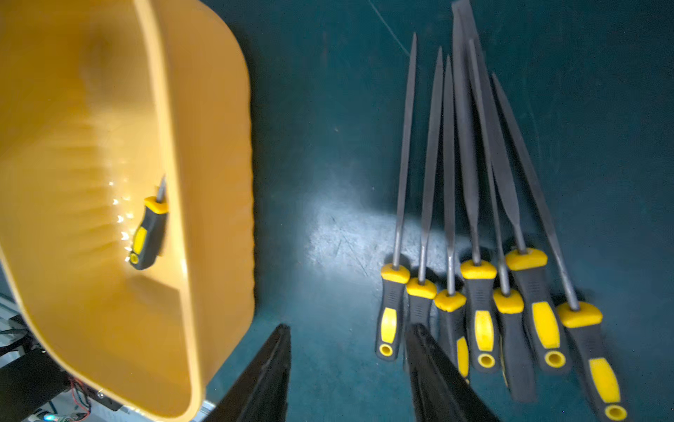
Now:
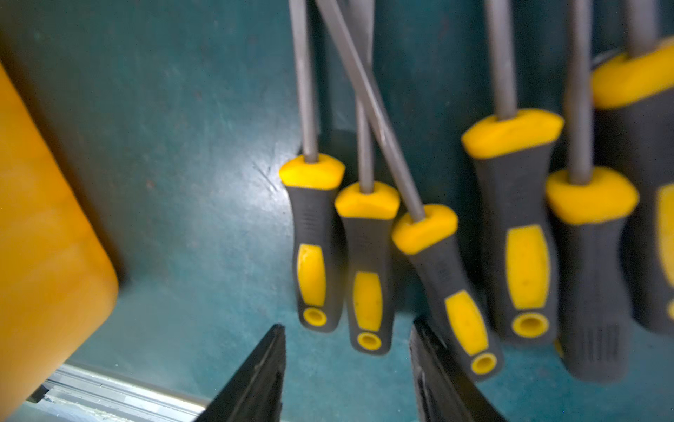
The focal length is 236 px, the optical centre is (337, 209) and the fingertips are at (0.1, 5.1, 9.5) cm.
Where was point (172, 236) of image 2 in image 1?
[298, 291]
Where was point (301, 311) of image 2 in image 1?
[378, 346]
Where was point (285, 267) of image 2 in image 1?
[361, 317]
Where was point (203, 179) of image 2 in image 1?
[328, 264]
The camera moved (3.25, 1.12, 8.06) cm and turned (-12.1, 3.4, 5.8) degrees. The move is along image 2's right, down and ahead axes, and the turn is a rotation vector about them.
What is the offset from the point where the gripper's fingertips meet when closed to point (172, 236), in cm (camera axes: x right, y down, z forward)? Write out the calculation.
Same point in image 1: (298, 291)
Lens distortion: small
Without the rotation = (298, 291) rotated by (12.1, -3.4, -5.8) degrees = (291, 243)
Shift in x = 291 - 172 = 119 px
Pixels from centre = 291 - 337 = -46 px
Depth = (focal length × move right - pixels from centre × move ahead) / shift = (236 × 3.25 - (-46) × 8.06) / 119 = (767 - (-370.76)) / 119 = 1137.76 / 119 = 9.6 cm
Right of the camera = (x - centre x) × depth / focal length = (172 - 337) × 9.6 / 236 = -6.7 cm
Down from the camera = (y - centre y) × depth / focal length = (236 - 209) × 9.6 / 236 = 1.1 cm
Offset = (right, down, depth) - fingertips = (-6.7, 1.1, 9.6) - (0.1, 5.1, 9.5) = (-6.8, -4.0, 0.1) cm
Between the fingers? no
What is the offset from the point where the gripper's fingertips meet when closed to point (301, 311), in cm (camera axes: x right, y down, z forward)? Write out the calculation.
Same point in image 1: (378, 346)
Lens distortion: small
Without the rotation = (378, 346) rotated by (12.1, -3.4, -5.8) degrees = (371, 281)
Shift in x = 371 - 301 = 70 px
Pixels from centre = 371 - 337 = 34 px
Depth = (focal length × move right - pixels from centre × move ahead) / shift = (236 × 3.25 - 34 × 8.06) / 70 = (767 - 274.04) / 70 = 492.96 / 70 = 7.0 cm
Right of the camera ≈ -1.1 cm
Down from the camera ≈ 2.8 cm
Offset = (right, down, depth) - fingertips = (-1.1, 2.8, 7.0) - (0.1, 5.1, 9.5) = (-1.2, -2.3, -2.5) cm
Between the fingers? no
